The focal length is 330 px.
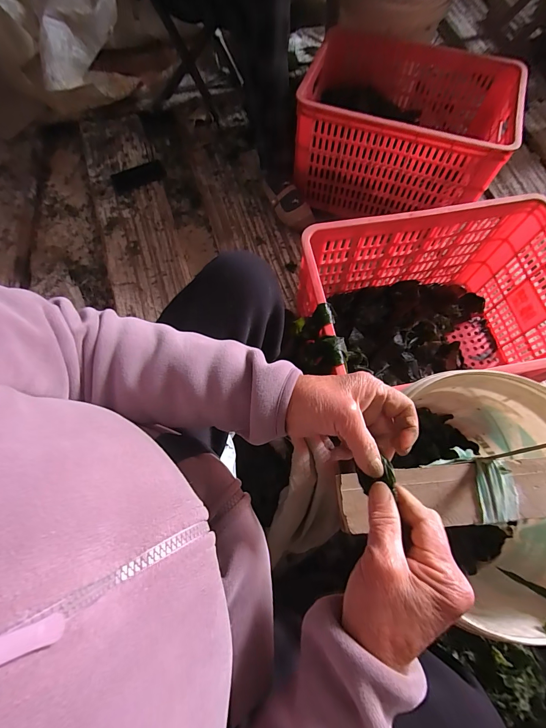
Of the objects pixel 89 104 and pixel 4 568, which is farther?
pixel 89 104

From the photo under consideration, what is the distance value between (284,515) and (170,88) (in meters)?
1.32

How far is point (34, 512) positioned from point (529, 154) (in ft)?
5.50

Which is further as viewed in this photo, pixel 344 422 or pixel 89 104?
pixel 89 104

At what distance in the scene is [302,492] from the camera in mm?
578

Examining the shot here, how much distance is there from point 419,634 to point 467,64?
1301 mm

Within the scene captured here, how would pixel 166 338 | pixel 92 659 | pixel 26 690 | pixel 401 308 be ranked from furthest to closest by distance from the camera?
pixel 401 308, pixel 166 338, pixel 92 659, pixel 26 690

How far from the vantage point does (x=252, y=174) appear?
100.7cm

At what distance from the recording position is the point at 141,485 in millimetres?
193

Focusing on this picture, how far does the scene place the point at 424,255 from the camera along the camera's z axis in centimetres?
77.7

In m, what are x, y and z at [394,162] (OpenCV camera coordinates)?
(0.313, -0.518, 0.838)

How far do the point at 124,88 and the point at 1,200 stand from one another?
1.709ft

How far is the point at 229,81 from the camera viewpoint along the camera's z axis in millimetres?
1104

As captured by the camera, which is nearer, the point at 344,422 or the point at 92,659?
the point at 92,659

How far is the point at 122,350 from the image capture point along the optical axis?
10.60 inches

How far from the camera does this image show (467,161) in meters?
0.78

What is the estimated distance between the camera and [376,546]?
0.725 feet

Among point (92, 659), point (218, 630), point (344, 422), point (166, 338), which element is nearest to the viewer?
point (92, 659)

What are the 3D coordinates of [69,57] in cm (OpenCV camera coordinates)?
(-62.6, -94.7, 101.4)

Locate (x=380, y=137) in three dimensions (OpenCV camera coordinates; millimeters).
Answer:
(261, -549, 789)

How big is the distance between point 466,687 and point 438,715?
0.141 ft

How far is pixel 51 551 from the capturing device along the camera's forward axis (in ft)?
0.43

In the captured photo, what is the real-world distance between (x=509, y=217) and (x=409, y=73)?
58.2 cm
